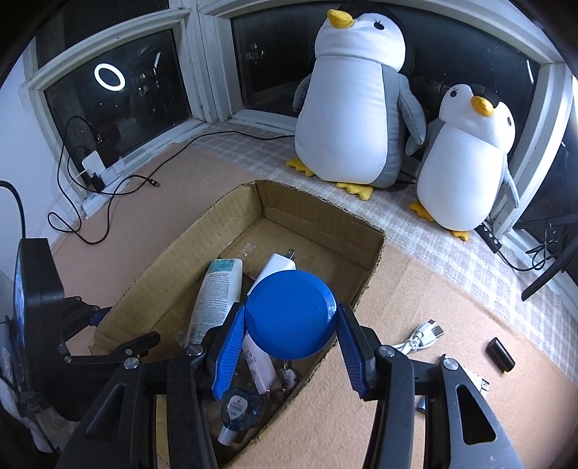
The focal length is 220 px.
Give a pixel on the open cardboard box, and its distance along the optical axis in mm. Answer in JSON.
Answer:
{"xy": [318, 206], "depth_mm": 223}

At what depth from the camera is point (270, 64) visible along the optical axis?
1.255ft

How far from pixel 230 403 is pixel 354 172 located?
0.31 meters

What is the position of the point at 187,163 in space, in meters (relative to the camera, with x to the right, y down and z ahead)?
(-0.213, -0.180, 0.405)

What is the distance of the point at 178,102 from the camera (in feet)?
1.53

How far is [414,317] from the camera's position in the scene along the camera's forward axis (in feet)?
0.66

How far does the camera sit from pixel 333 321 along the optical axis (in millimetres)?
109

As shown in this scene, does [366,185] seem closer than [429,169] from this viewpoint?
No

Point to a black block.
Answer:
[500, 355]

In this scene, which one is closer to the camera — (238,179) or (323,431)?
(323,431)

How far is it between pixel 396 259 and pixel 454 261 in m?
0.10

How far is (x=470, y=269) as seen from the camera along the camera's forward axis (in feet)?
0.76

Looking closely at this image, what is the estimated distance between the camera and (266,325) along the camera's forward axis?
108 millimetres

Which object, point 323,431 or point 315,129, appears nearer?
point 323,431

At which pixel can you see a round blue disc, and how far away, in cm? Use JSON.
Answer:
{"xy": [289, 314], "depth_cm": 11.0}

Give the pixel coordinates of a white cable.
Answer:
[423, 337]

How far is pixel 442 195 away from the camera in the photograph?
0.23m

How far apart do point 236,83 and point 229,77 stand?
0.03 m

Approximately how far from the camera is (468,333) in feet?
0.59

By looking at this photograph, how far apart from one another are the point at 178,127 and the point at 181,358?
64.4cm

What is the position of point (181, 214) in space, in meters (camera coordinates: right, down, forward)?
(-0.168, -0.055, 0.312)
